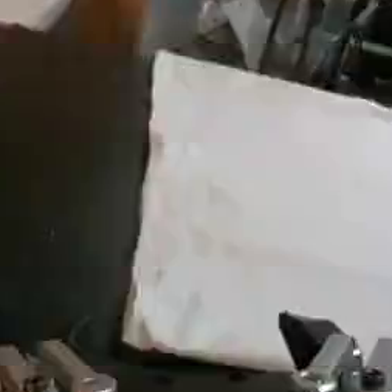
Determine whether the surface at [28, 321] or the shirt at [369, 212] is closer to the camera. the surface at [28, 321]
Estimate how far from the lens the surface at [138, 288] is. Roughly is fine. 29 cm
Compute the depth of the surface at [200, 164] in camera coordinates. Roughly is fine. 43 cm
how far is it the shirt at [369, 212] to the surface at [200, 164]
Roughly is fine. 14 cm
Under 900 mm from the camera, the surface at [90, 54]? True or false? true
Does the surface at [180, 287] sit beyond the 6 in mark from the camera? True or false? true
